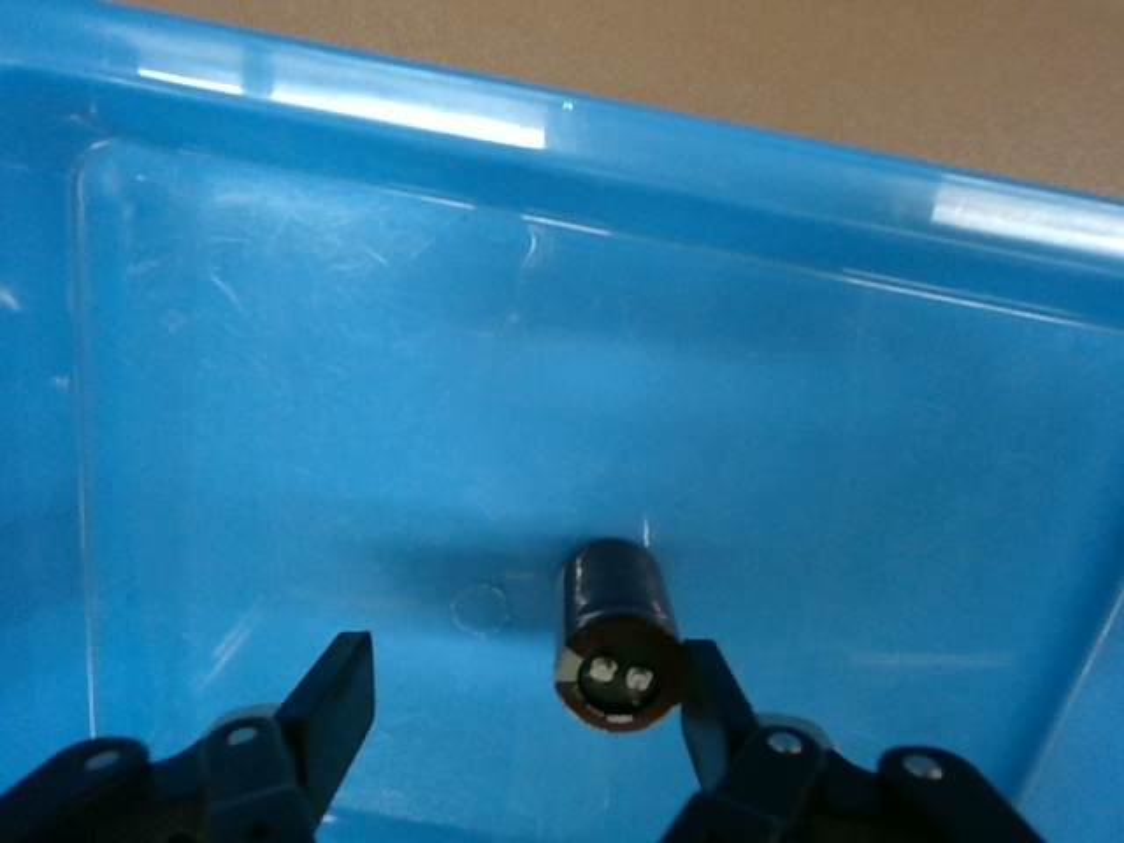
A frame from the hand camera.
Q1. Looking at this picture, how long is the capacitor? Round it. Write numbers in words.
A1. five centimetres

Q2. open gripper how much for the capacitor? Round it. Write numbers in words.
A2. three centimetres

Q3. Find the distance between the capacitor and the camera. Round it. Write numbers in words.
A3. fifteen centimetres

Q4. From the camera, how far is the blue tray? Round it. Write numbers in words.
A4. seventeen centimetres

